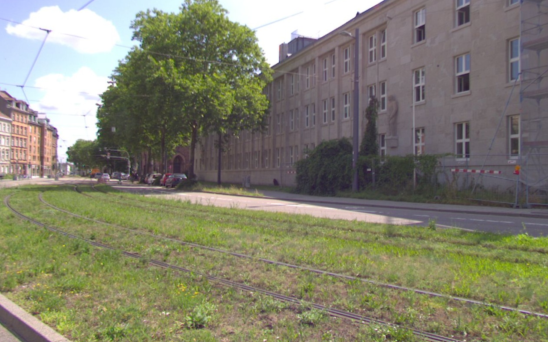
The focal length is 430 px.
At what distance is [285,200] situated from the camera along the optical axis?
2299 centimetres

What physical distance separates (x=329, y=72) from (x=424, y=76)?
11.9 m

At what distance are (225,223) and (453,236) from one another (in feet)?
18.7

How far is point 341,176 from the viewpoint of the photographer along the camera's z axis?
78.1 ft

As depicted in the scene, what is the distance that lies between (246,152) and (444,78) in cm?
3381

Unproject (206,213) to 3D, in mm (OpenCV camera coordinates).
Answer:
(-2277, 1391, 14687)

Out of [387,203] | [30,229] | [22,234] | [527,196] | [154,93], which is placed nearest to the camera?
[22,234]

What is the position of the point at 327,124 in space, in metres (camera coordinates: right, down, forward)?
(4.47, -3.77, 35.74)

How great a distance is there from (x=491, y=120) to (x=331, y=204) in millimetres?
8731

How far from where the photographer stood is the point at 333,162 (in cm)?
2430

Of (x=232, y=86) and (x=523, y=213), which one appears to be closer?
(x=523, y=213)

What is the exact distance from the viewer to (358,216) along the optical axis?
14620mm

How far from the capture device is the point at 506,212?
581 inches

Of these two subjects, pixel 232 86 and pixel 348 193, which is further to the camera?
pixel 232 86

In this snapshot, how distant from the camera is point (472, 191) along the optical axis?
1938cm

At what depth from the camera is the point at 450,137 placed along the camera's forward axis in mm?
23244

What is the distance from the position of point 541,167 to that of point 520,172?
172 cm

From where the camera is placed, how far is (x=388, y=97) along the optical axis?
27482 millimetres

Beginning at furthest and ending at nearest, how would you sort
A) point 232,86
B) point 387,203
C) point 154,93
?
point 232,86, point 154,93, point 387,203

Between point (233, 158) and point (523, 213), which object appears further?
point (233, 158)

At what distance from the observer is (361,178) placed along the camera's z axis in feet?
75.8

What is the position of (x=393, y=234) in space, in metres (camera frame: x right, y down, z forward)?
(2.79, 1.44, 10.14)

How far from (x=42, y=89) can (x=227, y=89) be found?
1500cm
